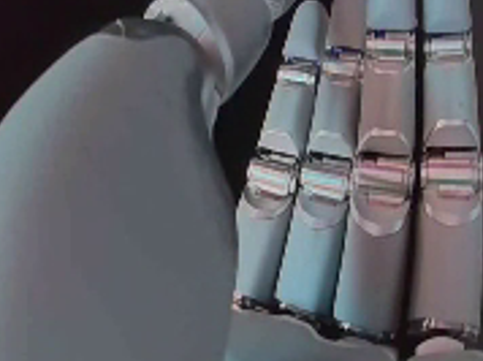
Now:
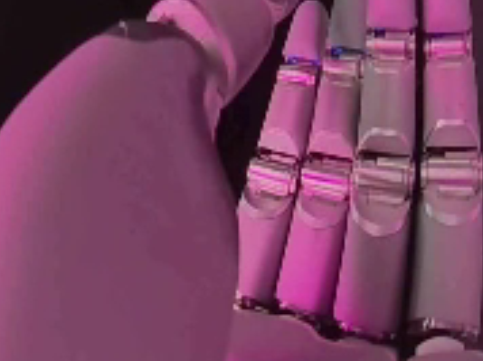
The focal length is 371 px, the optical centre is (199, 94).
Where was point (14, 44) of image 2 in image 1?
[15, 31]
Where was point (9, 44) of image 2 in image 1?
[9, 31]
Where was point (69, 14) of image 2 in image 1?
[69, 1]
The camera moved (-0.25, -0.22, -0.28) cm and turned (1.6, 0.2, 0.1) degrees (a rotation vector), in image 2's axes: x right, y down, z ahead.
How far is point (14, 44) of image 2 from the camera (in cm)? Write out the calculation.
In image 1: (15, 31)
Lens distortion: too large to triangulate
Depth ≈ 96.5 cm
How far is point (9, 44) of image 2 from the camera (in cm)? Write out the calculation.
In image 1: (9, 31)
Lens distortion: too large to triangulate
Depth ≈ 97.0 cm
